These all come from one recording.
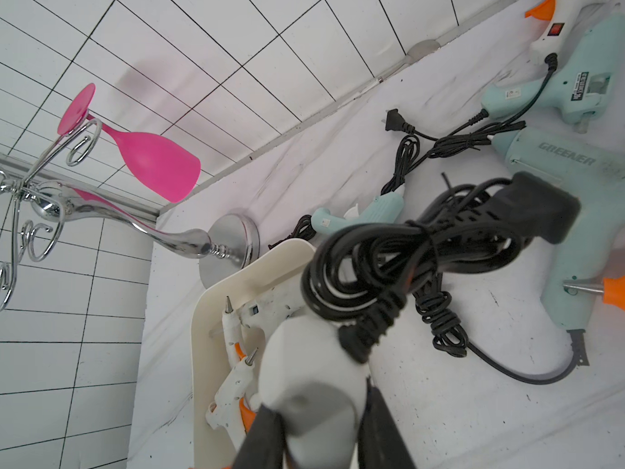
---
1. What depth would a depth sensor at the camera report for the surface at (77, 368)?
Approx. 0.659 metres
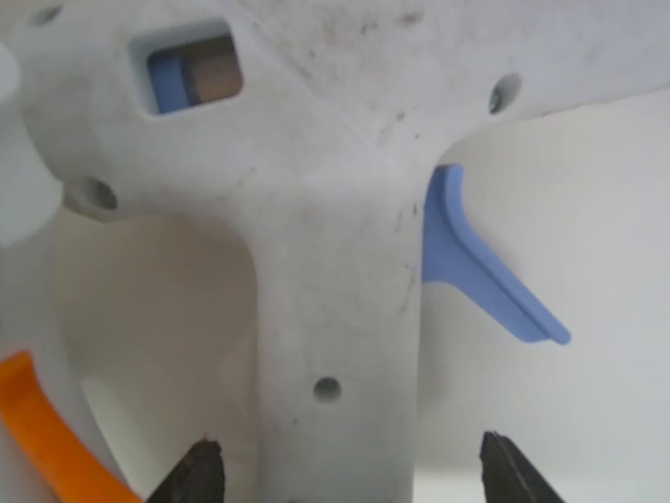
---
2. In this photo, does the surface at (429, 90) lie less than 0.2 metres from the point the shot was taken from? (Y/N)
Y
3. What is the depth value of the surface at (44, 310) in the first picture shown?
Approx. 0.644 metres
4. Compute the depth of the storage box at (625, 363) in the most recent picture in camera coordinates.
Approx. 0.110 metres
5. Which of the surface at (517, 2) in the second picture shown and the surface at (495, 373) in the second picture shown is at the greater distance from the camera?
The surface at (495, 373) in the second picture shown
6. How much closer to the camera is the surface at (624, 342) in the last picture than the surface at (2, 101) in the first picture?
0.416 metres
